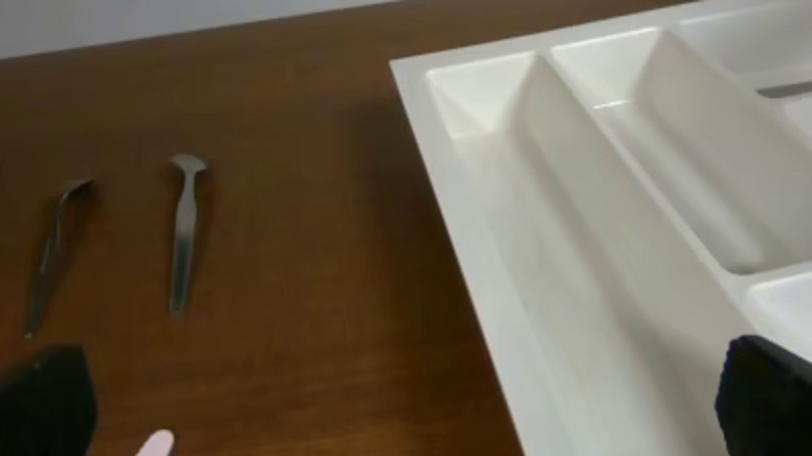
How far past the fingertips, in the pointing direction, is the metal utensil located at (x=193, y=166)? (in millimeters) 303 millimeters.
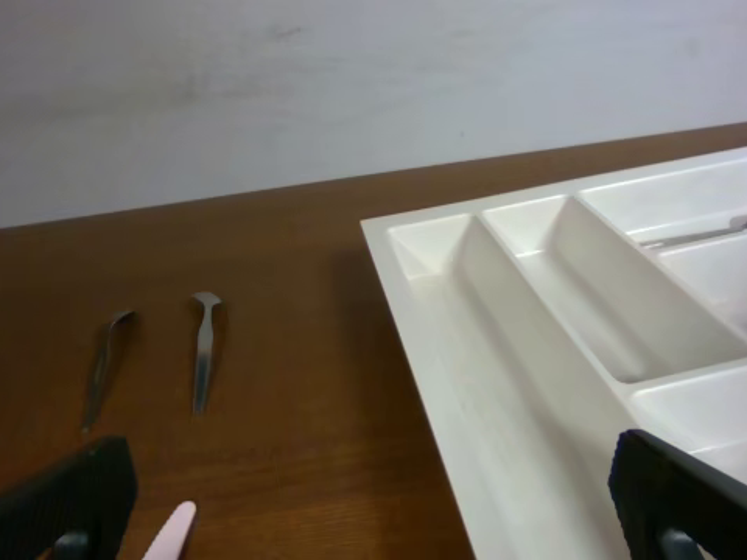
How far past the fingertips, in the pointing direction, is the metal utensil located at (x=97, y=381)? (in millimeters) 219 millimeters.
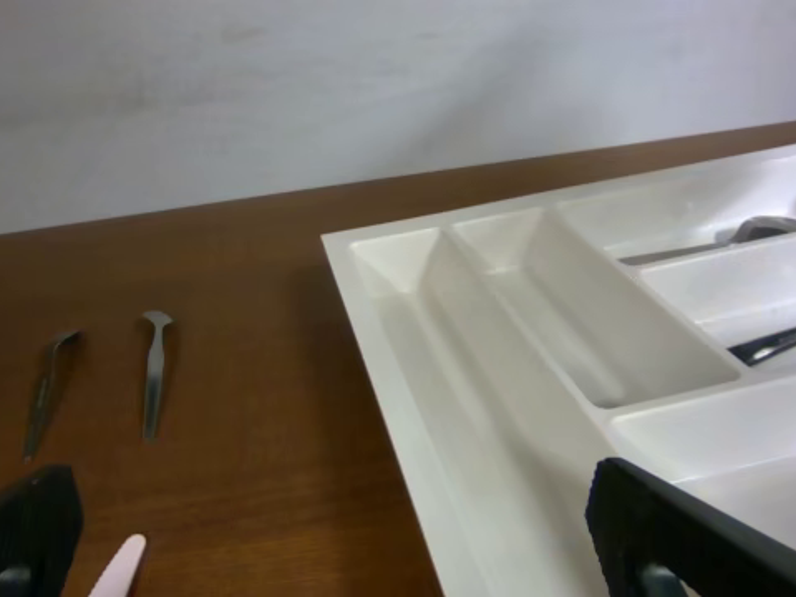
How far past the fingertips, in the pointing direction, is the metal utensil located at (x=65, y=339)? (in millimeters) 290 millimeters.
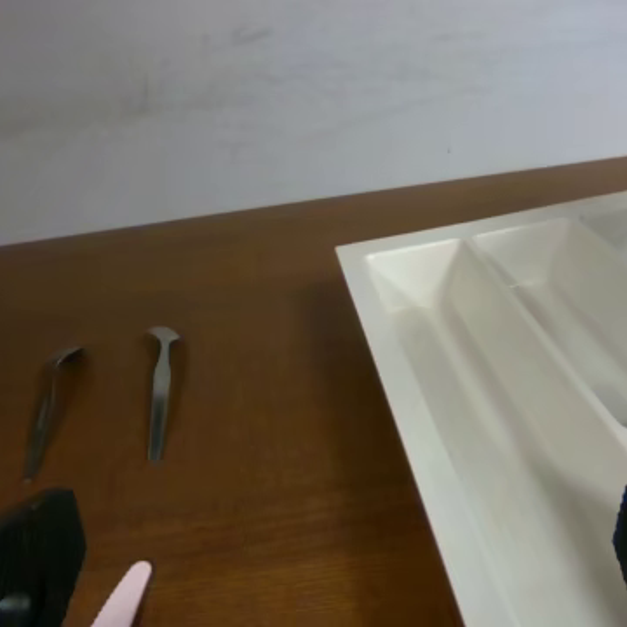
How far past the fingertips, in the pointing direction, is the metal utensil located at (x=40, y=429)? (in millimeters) 218 millimeters.
